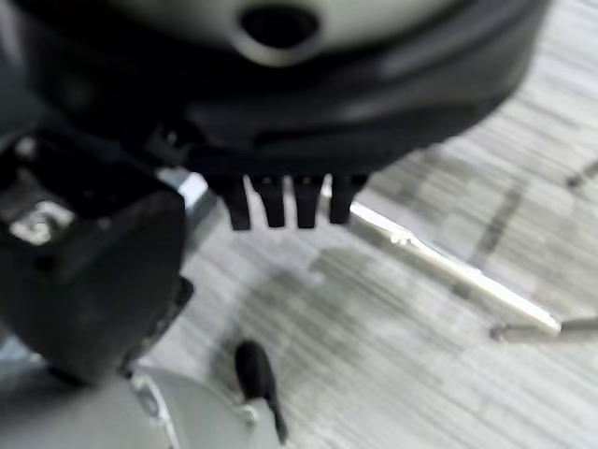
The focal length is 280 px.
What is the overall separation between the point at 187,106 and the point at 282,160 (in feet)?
0.069

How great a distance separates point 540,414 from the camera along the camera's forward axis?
0.477 m

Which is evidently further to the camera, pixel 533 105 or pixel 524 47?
pixel 533 105

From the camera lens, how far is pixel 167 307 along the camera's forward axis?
0.103 metres

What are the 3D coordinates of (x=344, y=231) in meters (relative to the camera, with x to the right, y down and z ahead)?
(0.090, -0.004, 0.597)

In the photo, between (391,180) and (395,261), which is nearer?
(395,261)

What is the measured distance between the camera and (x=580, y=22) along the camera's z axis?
72.2 centimetres

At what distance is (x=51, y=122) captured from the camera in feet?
0.224

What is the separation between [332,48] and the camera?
4.3 cm

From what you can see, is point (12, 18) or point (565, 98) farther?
point (565, 98)

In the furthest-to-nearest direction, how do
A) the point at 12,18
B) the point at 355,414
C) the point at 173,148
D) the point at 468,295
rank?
the point at 468,295
the point at 355,414
the point at 173,148
the point at 12,18

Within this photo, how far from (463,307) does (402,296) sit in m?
0.113

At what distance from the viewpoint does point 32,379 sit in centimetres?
7.8

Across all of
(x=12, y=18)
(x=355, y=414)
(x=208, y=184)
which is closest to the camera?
(x=12, y=18)

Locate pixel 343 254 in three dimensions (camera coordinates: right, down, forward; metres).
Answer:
(0.086, 0.044, 0.581)

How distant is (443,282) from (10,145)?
1.988ft

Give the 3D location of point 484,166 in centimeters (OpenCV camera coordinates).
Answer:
(40.0, -14.7, 62.8)

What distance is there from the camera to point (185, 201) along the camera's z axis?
0.082 meters

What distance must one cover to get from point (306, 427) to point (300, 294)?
22.3 centimetres

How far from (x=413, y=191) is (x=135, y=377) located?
1.995 feet

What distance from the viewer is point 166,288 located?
92 millimetres

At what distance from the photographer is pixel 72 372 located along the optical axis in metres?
0.077

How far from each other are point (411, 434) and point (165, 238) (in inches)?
22.05
